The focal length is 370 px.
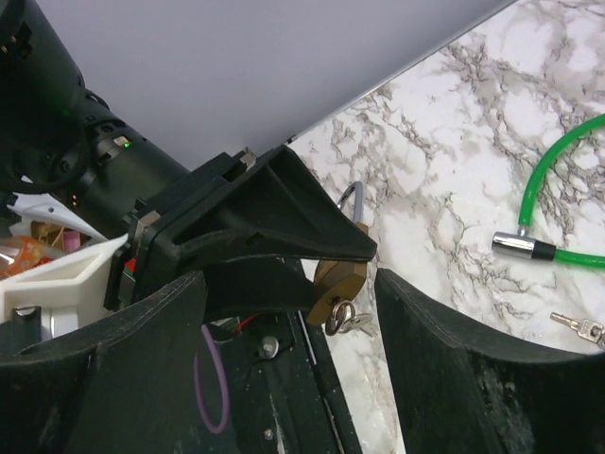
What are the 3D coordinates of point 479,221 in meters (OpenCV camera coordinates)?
(0.206, -0.009, 0.435)

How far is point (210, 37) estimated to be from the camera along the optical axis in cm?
53.0

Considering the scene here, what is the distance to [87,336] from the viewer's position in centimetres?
8.2

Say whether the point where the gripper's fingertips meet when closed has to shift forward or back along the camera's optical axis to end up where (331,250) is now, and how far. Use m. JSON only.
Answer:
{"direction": "forward", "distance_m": 0.044}

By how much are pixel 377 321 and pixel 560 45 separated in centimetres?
43.9

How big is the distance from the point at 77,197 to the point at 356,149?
17.76 inches

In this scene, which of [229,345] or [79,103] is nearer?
[79,103]

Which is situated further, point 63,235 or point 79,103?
point 63,235

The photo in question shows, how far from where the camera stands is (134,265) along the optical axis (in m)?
0.15

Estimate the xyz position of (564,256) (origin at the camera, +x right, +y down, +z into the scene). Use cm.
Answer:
(26.0, 2.8, 36.7)

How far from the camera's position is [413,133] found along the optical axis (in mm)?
539

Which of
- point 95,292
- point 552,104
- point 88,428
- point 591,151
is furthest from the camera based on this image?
point 552,104

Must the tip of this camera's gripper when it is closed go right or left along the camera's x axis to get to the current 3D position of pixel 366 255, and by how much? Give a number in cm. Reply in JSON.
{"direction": "right", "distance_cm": 4.0}

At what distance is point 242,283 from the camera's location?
9.13 inches

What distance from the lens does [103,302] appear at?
17.1 centimetres

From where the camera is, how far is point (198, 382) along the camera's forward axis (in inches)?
20.04

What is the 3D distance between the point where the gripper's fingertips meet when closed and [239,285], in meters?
0.09

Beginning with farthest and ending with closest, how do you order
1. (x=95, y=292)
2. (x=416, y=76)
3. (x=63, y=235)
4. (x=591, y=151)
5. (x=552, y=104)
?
(x=416, y=76), (x=63, y=235), (x=552, y=104), (x=591, y=151), (x=95, y=292)

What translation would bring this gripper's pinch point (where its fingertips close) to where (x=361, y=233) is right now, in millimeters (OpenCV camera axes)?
(38, -17, 63)

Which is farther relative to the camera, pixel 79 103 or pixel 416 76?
pixel 416 76

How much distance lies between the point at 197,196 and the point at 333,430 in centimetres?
35.6

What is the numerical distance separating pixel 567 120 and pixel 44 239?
2.279 ft

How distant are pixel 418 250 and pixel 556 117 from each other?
23.3 cm

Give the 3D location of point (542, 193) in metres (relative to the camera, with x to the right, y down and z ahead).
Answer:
(0.268, -0.040, 0.416)

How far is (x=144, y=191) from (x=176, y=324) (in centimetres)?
9.2

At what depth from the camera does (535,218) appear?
16.06 inches

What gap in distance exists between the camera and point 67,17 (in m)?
0.46
